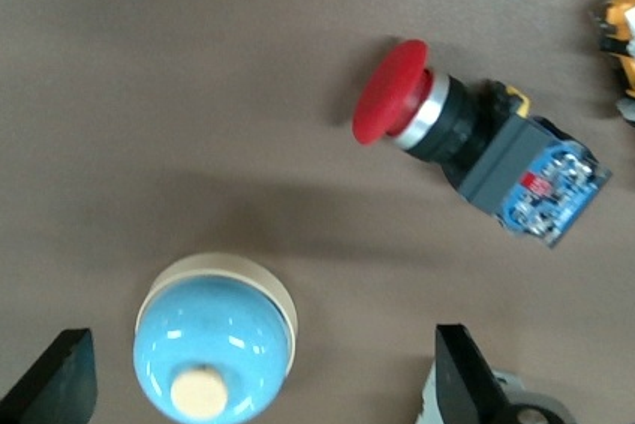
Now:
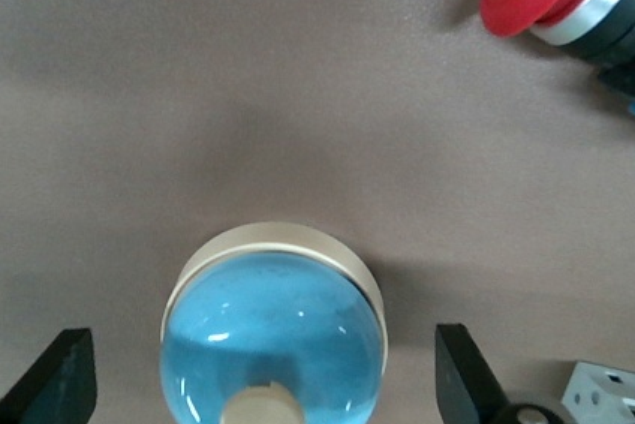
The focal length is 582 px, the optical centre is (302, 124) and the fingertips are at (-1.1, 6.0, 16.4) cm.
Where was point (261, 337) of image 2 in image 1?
[203, 336]
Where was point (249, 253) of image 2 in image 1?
[200, 277]
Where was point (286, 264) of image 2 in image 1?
[224, 287]
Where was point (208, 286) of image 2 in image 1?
[169, 299]
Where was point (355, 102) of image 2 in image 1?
[276, 173]
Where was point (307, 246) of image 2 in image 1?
[242, 273]
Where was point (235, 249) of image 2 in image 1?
[192, 272]
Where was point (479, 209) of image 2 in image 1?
[364, 246]
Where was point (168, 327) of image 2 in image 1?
[141, 324]
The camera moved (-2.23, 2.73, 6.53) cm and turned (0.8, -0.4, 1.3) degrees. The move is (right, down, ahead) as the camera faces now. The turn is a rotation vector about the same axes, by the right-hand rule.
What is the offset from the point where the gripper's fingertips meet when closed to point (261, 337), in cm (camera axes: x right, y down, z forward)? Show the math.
In image 1: (203, 336)
Lens distortion: small
With the camera's turn undone = (203, 336) rotated by (-0.8, 0.4, -1.3) degrees = (212, 347)
Disparity in x = 212 − 261 = -49 px
Pixels from centre = 212 − 302 = -90 px
Depth = (focal length × move right − pixels from centre × move ahead) ÷ disparity = (582 × (-2.23) − (-90) × 6.53) ÷ (-49) = (-1297.86 − (-587.7)) ÷ (-49) = -710.16 ÷ (-49) = 14.5 cm
Right of the camera = (x − centre x) × depth ÷ focal length = (261 − 302) × 14.5 ÷ 582 = -1.0 cm
Down from the camera = (y − centre y) × depth ÷ focal length = (337 − 124) × 14.5 ÷ 582 = 5.3 cm
Offset = (right, down, depth) − fingertips = (-1.0, 5.3, 14.5) − (-1.1, 6.0, 16.4) = (0.1, -0.7, -1.9) cm
Would closing now pinch that exact spot? yes
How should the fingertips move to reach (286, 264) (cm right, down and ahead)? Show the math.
In image 1: (224, 287)
Lens distortion: small
With the camera's turn undone = (224, 287) rotated by (-0.8, 0.4, -1.3) degrees = (232, 297)
Disparity in x = 232 − 286 = -54 px
Pixels from centre = 232 − 302 = -70 px
Depth = (focal length × move right − pixels from centre × move ahead) ÷ disparity = (582 × (-2.23) − (-70) × 6.53) ÷ (-54) = (-1297.86 − (-457.1)) ÷ (-54) = -840.76 ÷ (-54) = 15.6 cm
Right of the camera = (x − centre x) × depth ÷ focal length = (286 − 302) × 15.6 ÷ 582 = -0.4 cm
Down from the camera = (y − centre y) × depth ÷ focal length = (264 − 124) × 15.6 ÷ 582 = 3.8 cm
Offset = (right, down, depth) − fingertips = (-0.4, 3.8, 15.6) − (-1.1, 6.0, 16.4) = (0.7, -2.2, -0.8) cm
Would closing now pinch that exact spot? no
